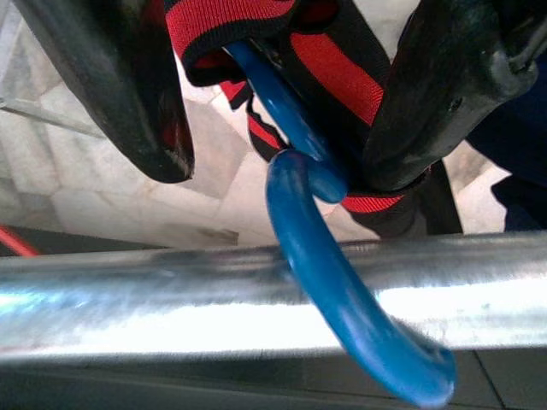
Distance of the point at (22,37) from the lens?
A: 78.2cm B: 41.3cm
A
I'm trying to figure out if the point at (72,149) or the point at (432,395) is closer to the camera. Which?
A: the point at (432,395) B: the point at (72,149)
A
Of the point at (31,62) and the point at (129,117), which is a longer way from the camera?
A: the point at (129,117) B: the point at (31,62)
B
